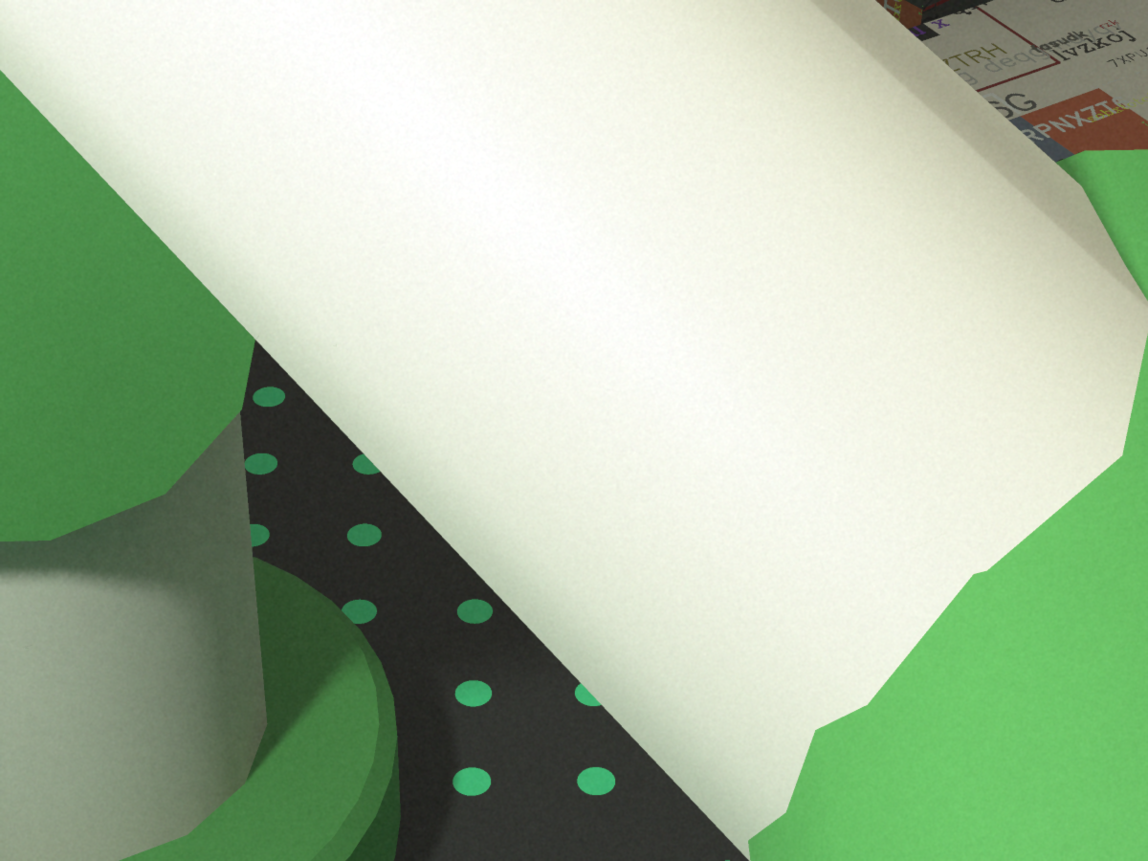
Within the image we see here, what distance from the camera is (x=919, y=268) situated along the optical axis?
26.9cm

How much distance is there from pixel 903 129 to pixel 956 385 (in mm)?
33

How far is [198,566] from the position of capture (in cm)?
51.7

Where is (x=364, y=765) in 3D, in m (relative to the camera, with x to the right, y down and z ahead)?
(-0.047, 0.075, 0.570)

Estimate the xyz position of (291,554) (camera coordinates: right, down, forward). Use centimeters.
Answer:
(-7.5, 3.3, 67.7)

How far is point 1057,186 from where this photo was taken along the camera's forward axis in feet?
0.951

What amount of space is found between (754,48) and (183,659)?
0.278 meters

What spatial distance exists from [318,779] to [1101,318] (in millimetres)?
329

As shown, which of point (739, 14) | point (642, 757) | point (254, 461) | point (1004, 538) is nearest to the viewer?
point (1004, 538)

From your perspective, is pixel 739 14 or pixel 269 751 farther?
pixel 269 751

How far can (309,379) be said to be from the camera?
1.011ft

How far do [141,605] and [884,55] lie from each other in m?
0.262

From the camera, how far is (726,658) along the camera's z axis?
0.272 metres

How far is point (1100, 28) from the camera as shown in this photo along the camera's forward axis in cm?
87.7

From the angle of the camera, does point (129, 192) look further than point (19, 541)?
No

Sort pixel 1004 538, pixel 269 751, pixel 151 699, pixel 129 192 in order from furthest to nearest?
pixel 269 751 → pixel 151 699 → pixel 129 192 → pixel 1004 538

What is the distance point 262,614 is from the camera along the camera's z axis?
0.608 metres

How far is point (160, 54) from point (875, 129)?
8.4 cm

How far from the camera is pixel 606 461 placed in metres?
0.274

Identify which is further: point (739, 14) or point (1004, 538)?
point (739, 14)

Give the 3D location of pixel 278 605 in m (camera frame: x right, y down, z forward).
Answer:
(-0.071, 0.042, 0.611)

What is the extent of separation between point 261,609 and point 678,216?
0.354 m

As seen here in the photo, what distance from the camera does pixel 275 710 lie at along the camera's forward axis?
0.583 meters
